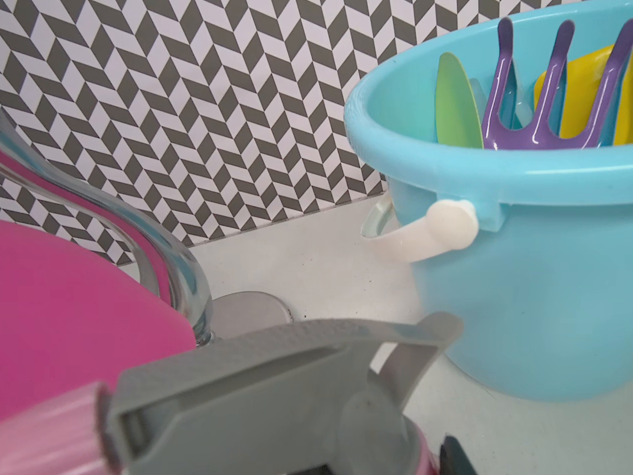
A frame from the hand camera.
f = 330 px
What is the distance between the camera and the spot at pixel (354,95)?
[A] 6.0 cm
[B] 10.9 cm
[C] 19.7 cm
[C]
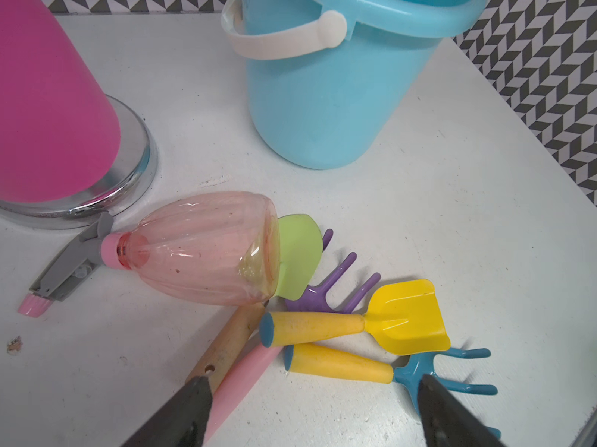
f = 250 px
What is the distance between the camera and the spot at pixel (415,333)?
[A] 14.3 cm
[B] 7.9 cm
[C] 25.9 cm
[C]
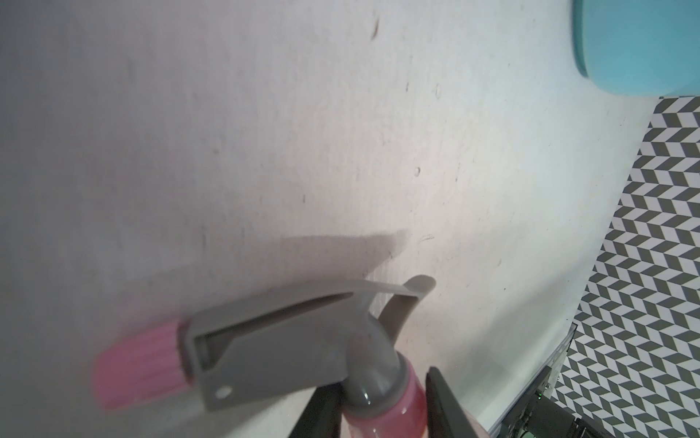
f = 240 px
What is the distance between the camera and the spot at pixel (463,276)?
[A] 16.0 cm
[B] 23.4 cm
[A]
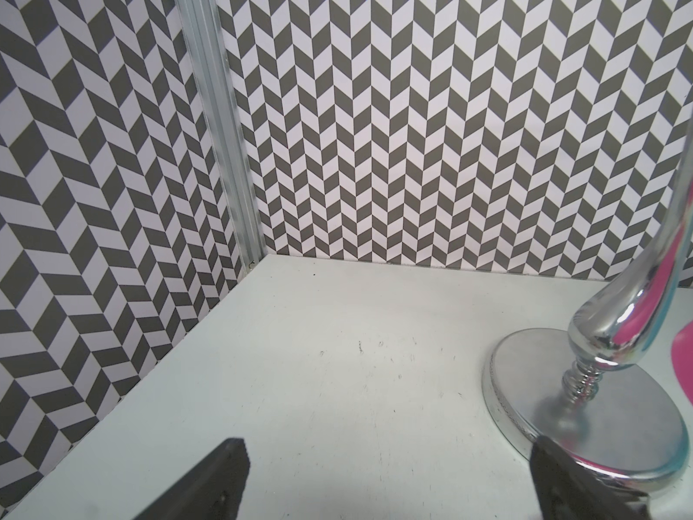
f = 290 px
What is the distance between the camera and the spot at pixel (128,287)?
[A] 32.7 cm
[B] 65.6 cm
[A]
